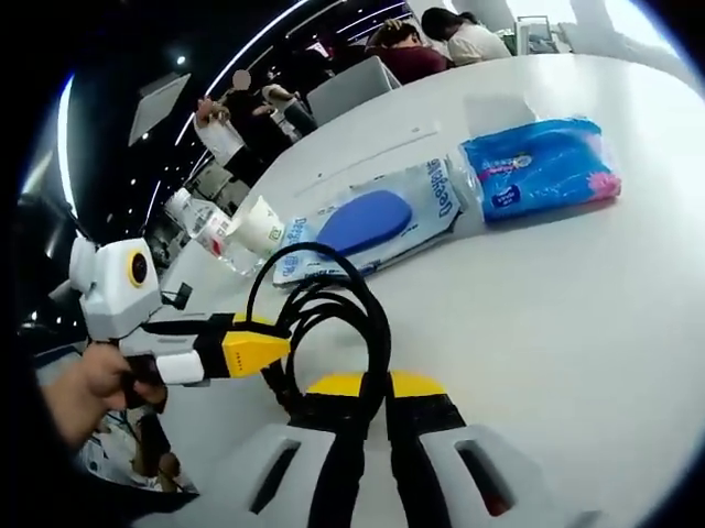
Between pixel 228,293 and pixel 215,234, the lens is nearest to pixel 215,234.
The distance from the camera to pixel 234,386 is 222 mm.
The scene depth at pixel 353,133 is 525 mm.
Pixel 343,344 sits deeper in the scene than pixel 433,364, by 45 mm.
The 3D distance between pixel 215,234 and pixel 236,261 comes to 57 mm.
From the lens, pixel 236,261 is about 320 mm away.
